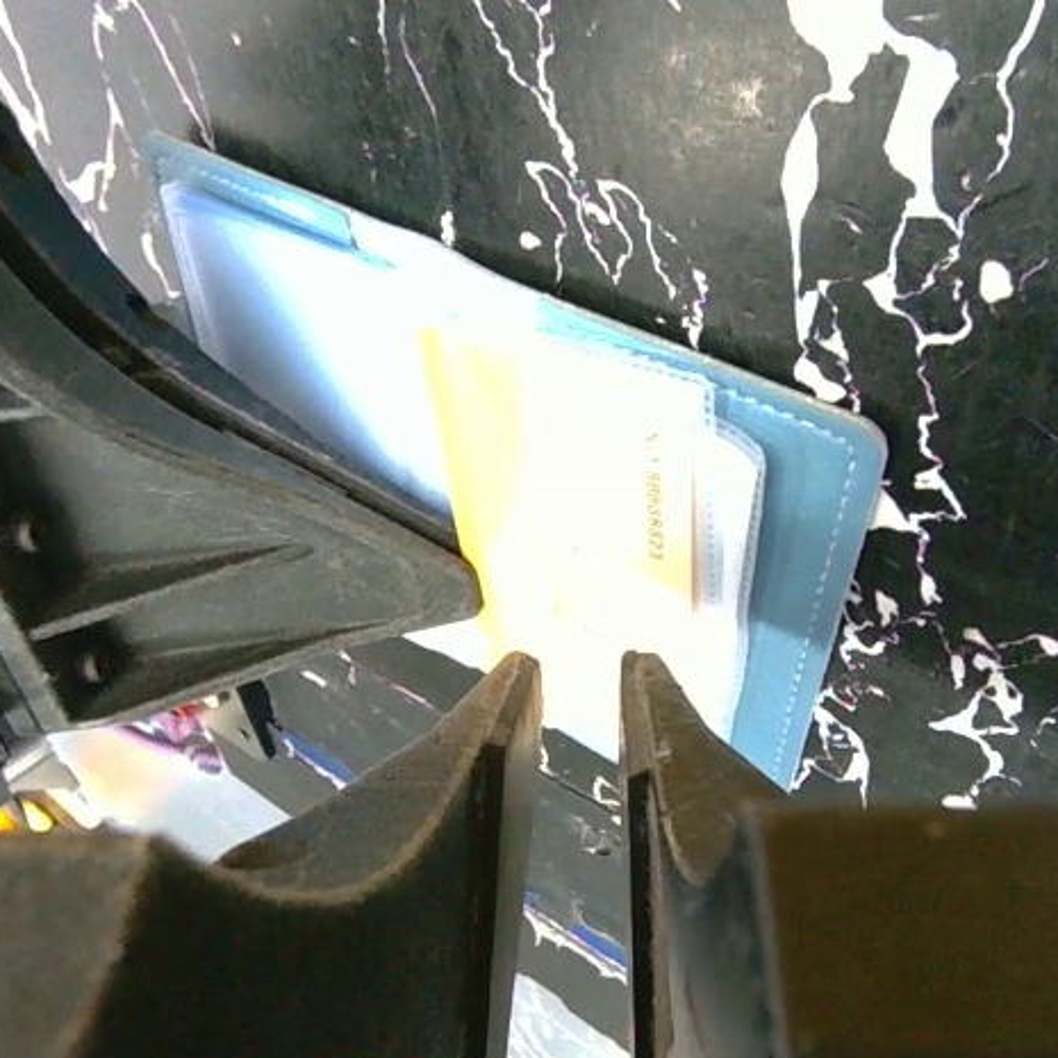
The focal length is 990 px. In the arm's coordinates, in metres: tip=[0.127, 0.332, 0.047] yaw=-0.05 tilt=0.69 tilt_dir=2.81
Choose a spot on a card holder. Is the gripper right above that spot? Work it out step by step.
Card holder: at (319, 285)
Going straight down, the gripper lands at: (684, 573)
Offset right in the image ≈ -0.085 m
Offset up in the image ≈ 0.029 m
Image right, in the arm's axes = (cos(yaw), sin(yaw)) = (cos(-0.05), sin(-0.05)) = (0.999, -0.050)
Image up, in the arm's axes = (-sin(yaw), cos(yaw)) = (0.050, 0.999)
Move = offset right × image right + offset up × image up = -0.085 × (0.999, -0.050) + 0.029 × (0.050, 0.999) = (-0.083, 0.033) m
Goal = tip + move = (0.127, 0.332) + (-0.083, 0.033) = (0.044, 0.365) m
Distance to move = √((-0.083)² + 0.033²) = 0.089 m
Lined up (within 0.02 m)? 0.089 ≥ 0.02, so no
